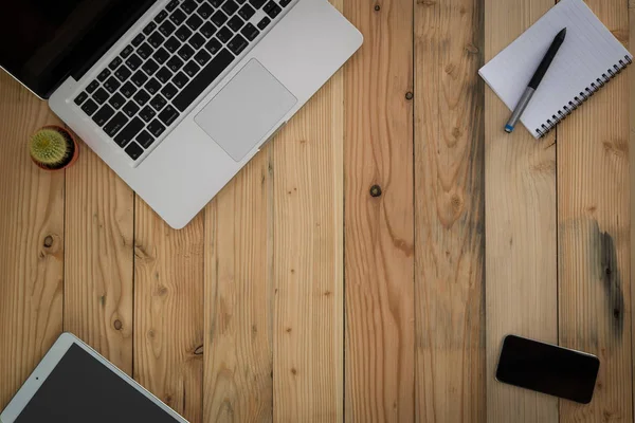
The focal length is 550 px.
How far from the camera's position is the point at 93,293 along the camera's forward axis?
0.89m

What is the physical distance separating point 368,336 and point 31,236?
562mm

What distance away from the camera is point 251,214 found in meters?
0.89

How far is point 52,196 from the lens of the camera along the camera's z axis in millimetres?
887

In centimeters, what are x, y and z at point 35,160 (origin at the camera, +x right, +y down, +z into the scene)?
(-44, -8, 86)

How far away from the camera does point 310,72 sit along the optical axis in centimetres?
84

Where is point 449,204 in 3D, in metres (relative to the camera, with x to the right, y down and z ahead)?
(0.21, -0.01, 0.89)

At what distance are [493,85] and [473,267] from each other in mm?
291

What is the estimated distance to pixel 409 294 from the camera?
884 millimetres

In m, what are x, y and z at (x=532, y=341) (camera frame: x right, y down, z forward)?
(0.34, 0.20, 0.87)

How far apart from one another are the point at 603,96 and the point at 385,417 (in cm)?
62

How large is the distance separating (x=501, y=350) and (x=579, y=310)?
0.14 m

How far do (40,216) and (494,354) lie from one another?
0.76 metres

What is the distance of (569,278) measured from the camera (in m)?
0.88

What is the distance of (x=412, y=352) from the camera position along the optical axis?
88 centimetres

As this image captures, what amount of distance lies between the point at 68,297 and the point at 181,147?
308mm

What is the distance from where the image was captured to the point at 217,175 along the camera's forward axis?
845 mm

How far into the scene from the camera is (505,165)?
2.91ft
